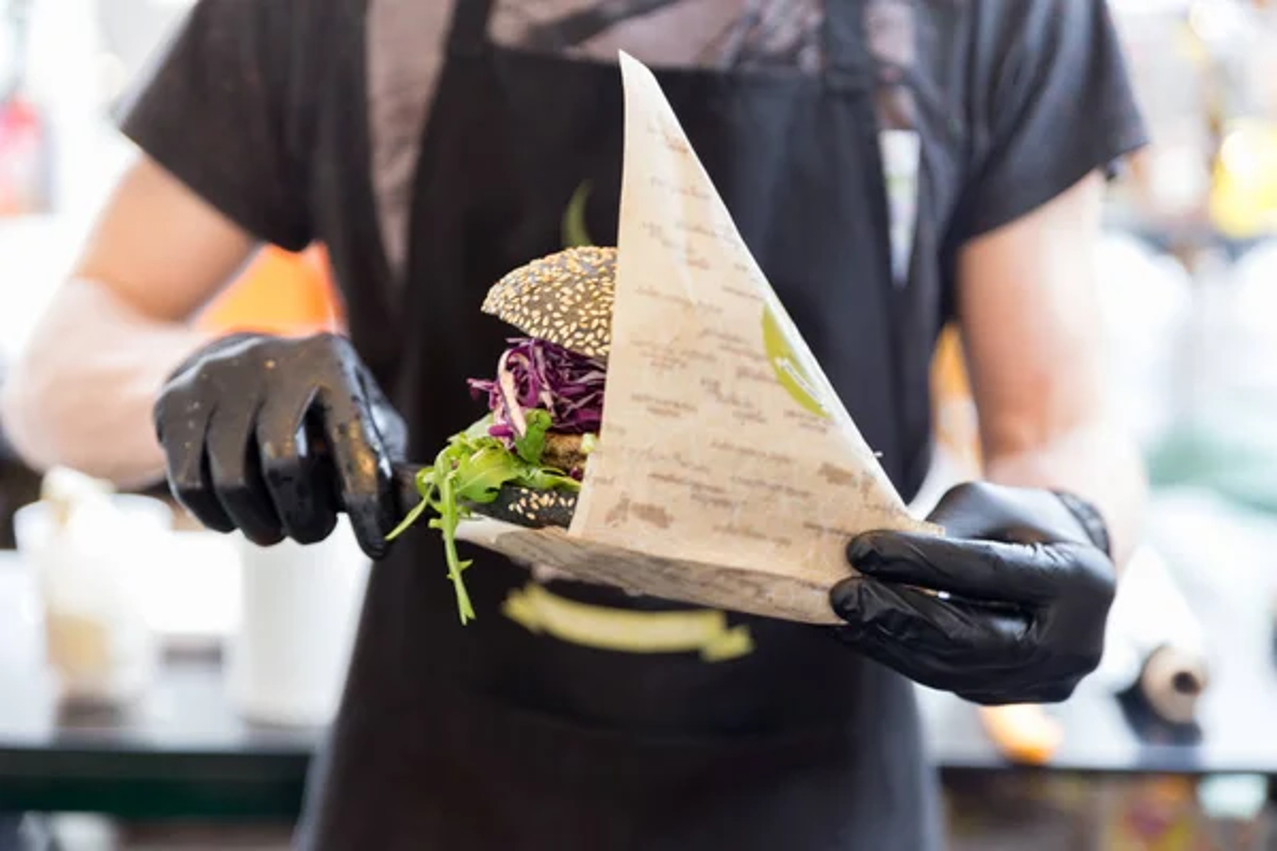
Operator: i need the depth for the burger top bun at [560, 298]
Options: 43 cm | 91 cm | 194 cm | 20 cm
Robot: 91 cm
Operator: What distance separates the black latex glove at [988, 596] from the camera?
Options: 134 cm | 93 cm
Robot: 93 cm
Operator: For this image, determine the depth of the spot at [833, 5].
Options: 175 cm | 108 cm
Robot: 108 cm
Operator: Measured from the camera, is the burger at [531, 405] farther than the spot at [407, 254]?
Options: Yes | No
Robot: No
Operator: Please give distance of the shredded purple cabbage at [543, 390] from the black latex glove at [988, 596].
Options: 7 cm | 12 cm | 20 cm | 34 cm
Robot: 20 cm
Operator: Please tell me the depth of the shredded purple cabbage at [543, 390] as seen from the camera.
Options: 66 cm | 95 cm
Robot: 95 cm
Operator: Distance from camera to the paper cone wrapper at [709, 415]: does it exceed 56 cm?
Options: No | Yes
Robot: Yes
